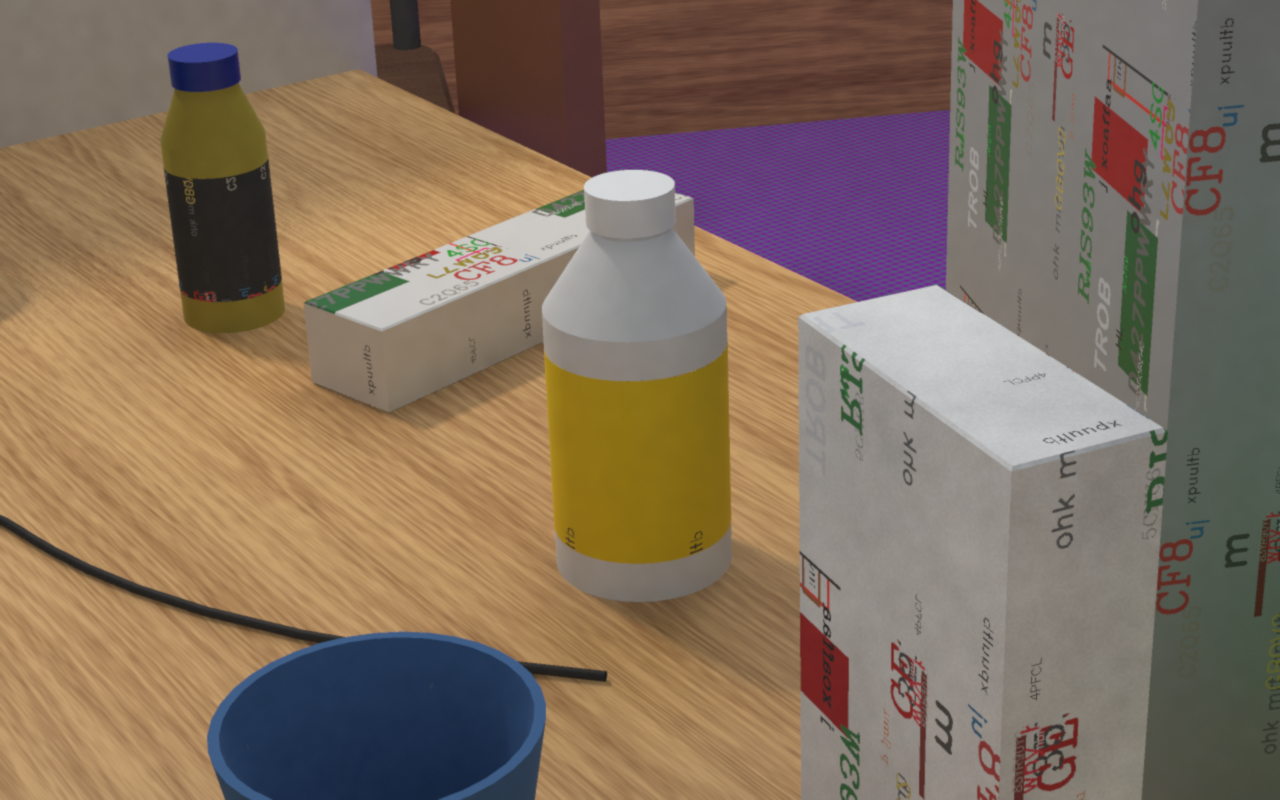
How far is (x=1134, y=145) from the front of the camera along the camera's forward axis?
0.581 meters

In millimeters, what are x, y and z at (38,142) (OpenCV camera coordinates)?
(-336, -144, 1251)

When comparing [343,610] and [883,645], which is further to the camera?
[343,610]

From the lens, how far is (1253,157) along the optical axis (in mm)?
552

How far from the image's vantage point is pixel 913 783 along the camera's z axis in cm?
53.3

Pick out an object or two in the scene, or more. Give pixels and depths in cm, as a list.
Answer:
- bottle (637, 402): 73.7 cm

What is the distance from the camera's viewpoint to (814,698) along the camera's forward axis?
1.890ft

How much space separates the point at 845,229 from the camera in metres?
3.032

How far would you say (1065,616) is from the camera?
48.3 centimetres

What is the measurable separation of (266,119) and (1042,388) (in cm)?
85.0

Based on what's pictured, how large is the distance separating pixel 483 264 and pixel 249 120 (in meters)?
0.121

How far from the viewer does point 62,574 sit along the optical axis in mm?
802

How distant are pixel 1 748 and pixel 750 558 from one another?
0.861 ft

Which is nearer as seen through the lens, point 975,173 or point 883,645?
point 883,645

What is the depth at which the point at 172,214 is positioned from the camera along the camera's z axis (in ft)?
3.225

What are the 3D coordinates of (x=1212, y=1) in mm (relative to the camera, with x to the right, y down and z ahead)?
(136, -95, 532)

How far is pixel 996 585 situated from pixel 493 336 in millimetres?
495

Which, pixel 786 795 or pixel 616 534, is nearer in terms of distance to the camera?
pixel 786 795
